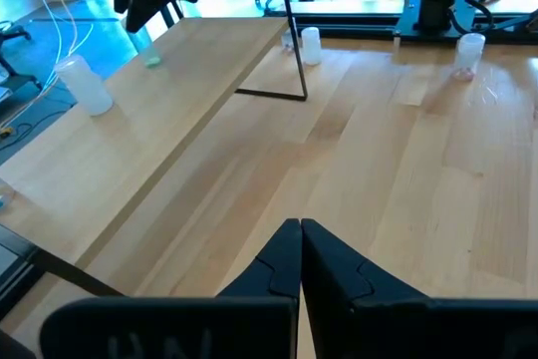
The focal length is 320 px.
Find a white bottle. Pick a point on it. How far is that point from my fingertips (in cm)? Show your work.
Where the fingertips would meet: pixel (298, 239), depth ≈ 11.0 cm
White bottle: pixel (311, 50), depth ≈ 61.3 cm
Ahead = object depth − fingertip depth = 61.3 − 11.0 = 50.3 cm
Right of the fingertips ≈ 7.1 cm
Down from the fingertips ≈ -27.1 cm
Straight-line distance = √(ahead² + right² + down²) = √(50.3² + 7.1² + (-27.1)²) = 57.6 cm
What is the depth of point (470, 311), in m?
0.035
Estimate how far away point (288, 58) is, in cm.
66.8
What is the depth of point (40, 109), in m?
2.718
